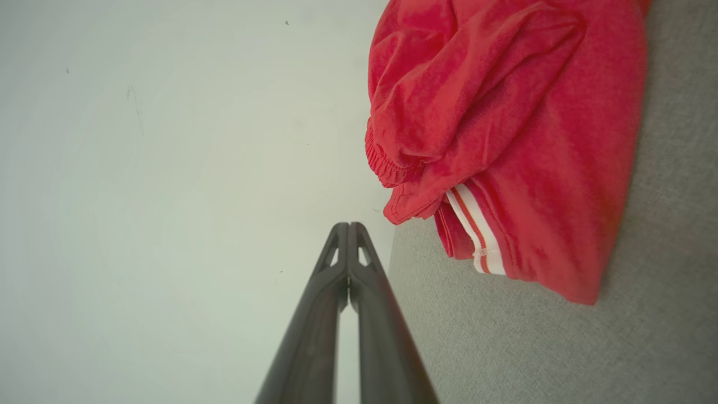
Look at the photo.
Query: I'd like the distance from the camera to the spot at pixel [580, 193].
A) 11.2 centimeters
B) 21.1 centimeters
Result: A)
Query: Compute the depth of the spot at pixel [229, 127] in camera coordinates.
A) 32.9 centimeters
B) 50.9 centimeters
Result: B)
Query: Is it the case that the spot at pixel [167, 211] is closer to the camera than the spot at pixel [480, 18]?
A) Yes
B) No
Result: B)
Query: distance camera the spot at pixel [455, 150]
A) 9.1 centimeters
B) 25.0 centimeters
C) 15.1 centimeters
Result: C)
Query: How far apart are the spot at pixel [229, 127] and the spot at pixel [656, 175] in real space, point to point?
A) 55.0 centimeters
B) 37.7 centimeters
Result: A)
